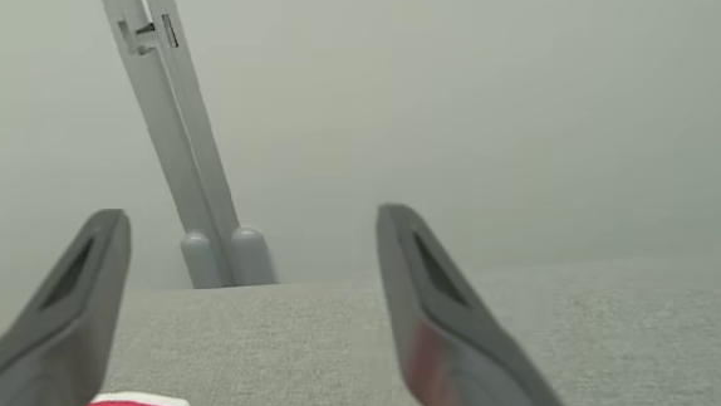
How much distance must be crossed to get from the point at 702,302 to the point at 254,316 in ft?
0.81

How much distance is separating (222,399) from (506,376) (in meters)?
0.28

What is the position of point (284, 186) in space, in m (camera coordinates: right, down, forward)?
(-0.085, -0.018, 0.695)

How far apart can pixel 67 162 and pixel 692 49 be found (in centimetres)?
64.6

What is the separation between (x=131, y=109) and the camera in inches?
25.83

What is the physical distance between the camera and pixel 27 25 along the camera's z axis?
61.0 cm

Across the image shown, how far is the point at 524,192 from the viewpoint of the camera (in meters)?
0.68

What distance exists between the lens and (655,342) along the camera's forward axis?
1.106 feet

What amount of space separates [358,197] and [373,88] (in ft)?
0.42

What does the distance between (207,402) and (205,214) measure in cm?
42.1

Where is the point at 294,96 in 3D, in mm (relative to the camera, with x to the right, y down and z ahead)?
(-67, -110, 636)

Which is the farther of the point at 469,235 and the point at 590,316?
the point at 469,235

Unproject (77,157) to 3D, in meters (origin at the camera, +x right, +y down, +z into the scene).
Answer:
(-0.336, -0.053, 0.693)

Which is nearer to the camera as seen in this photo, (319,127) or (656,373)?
(656,373)

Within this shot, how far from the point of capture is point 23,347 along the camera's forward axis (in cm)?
7.3

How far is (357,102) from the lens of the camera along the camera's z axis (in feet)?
2.08

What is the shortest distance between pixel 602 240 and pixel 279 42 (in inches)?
15.19

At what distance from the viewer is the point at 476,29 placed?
0.59 m

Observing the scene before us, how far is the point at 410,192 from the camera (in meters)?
0.68

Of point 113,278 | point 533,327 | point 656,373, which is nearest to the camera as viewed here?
point 113,278

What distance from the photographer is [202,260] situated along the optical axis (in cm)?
75.0

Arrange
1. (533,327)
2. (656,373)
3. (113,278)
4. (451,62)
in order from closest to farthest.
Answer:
1. (113,278)
2. (656,373)
3. (533,327)
4. (451,62)

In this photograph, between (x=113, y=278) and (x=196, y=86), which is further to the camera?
(x=196, y=86)
